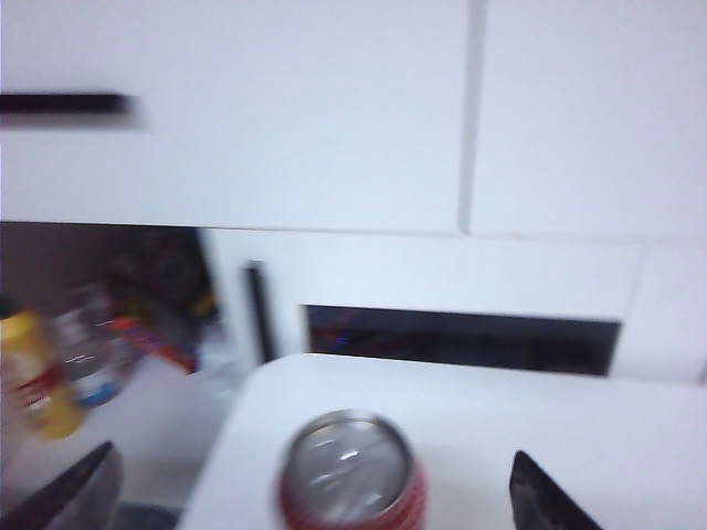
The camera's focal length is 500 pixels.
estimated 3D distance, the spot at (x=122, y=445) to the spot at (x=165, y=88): 56.7 centimeters.
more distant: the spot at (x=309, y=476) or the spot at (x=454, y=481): The spot at (x=454, y=481).
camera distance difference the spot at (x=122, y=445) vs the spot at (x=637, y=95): 41.0 centimeters.
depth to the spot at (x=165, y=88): 33.6 centimeters.
